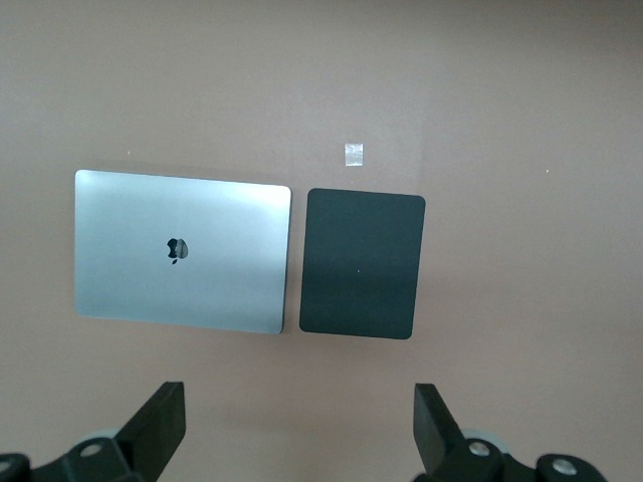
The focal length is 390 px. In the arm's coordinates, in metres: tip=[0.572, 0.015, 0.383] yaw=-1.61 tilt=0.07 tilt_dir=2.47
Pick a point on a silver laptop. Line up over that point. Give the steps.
Silver laptop: at (175, 250)
Where the gripper would land: (329, 248)
Error right in the picture ≈ -0.217 m
Error up in the picture ≈ 0.001 m
Picture right, in the arm's axes = (cos(yaw), sin(yaw)) = (cos(-1.61), sin(-1.61)) = (-0.039, -0.999)
Picture up, in the arm's axes = (-sin(yaw), cos(yaw)) = (0.999, -0.039)
Move = error right · picture right + error up · picture up = -0.217 · (-0.039, -0.999) + 0.001 · (0.999, -0.039) = (0.009, 0.217) m
Target = tip + move = (0.572, 0.015) + (0.009, 0.217) = (0.581, 0.232) m
Distance to move = √(0.009² + 0.217²) = 0.217 m
Already lined up (within 0.02 m)? 0.217 ≥ 0.02, so no
